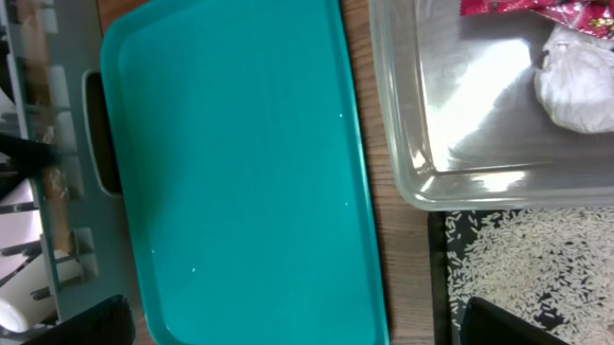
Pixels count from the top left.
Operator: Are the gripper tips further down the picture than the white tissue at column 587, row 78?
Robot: yes
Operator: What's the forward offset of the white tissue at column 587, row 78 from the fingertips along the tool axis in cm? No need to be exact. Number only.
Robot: 14
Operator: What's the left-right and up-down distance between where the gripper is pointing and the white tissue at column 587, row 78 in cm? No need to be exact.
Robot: right 17, up 5
